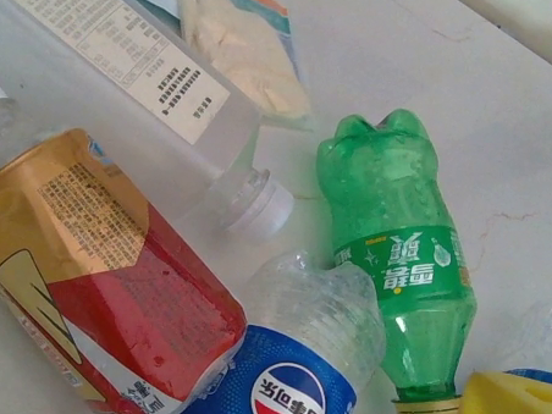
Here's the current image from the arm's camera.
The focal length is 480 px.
The blue label or the green bottle seen at (x=393, y=235): which is farther from the fingertips of the gripper? the green bottle
From the camera's view, compared with the green bottle seen at (x=393, y=235), is the gold-and-red labelled bottle seen at (x=89, y=282) right or left? left
In image coordinates, must the gold-and-red labelled bottle seen at (x=89, y=282) move up or down to reach the blue label? down
